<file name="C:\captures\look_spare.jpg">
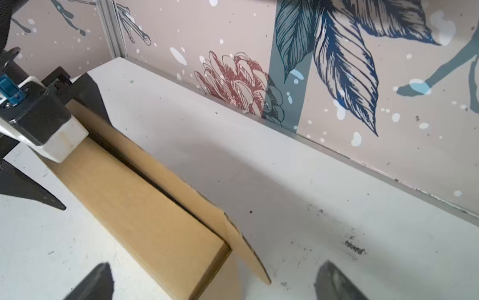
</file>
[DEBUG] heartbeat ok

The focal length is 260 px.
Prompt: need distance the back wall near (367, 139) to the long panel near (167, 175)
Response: 40.9 cm

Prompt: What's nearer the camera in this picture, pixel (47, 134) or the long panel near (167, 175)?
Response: pixel (47, 134)

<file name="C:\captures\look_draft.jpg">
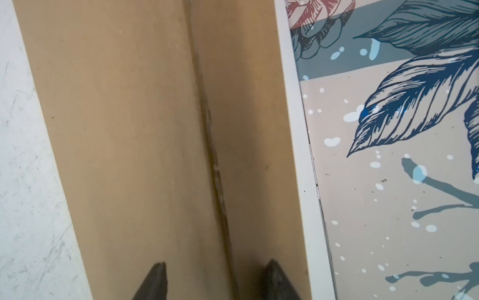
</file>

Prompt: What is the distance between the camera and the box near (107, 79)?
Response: 10.5 cm

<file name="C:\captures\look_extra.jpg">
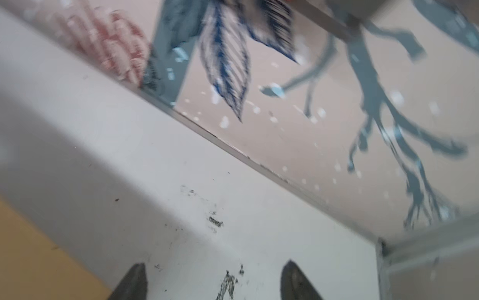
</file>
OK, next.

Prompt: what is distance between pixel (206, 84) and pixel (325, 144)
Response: 25.9 cm

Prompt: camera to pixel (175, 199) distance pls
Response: 43.5 cm

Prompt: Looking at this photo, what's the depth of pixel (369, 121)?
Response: 46.8 cm

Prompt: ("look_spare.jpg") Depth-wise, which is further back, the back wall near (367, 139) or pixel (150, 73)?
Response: pixel (150, 73)

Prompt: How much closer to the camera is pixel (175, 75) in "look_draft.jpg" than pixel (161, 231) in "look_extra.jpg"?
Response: 32.4 cm

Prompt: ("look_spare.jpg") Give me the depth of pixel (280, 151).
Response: 51.6 cm

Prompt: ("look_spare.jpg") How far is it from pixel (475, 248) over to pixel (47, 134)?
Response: 53.1 cm

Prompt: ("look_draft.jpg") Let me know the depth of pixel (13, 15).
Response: 15.6 cm

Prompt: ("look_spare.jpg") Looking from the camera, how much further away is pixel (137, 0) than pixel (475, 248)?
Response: 25.8 cm

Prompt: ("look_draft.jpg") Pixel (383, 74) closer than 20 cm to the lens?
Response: no

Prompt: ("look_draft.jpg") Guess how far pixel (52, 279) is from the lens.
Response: 18.7 cm

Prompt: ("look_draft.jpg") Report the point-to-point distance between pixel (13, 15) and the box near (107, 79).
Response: 12.4 cm

